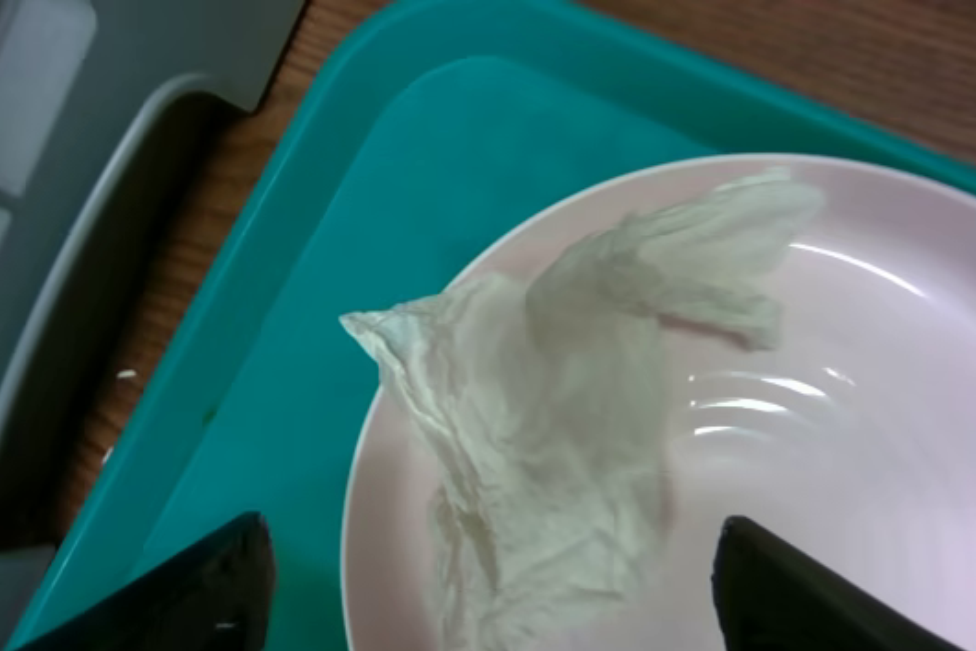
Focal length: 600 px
1. the move, not forward, that aims the claw at the white tissue scrap (meters)? Leave out the unit. Positive means left and down.
-0.008, -0.001
2. Lateral offset, tool tip to the plate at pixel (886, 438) (meters)? Leave out the unit. Positive means left.
-0.092
3. What advance is still needed to bring the fingertips level with the white tissue scrap (meters)? Leave out the unit.
0.063
4. How far should the end effector advance along its axis to be level with the plate (meters)? Leave out the unit.
0.044
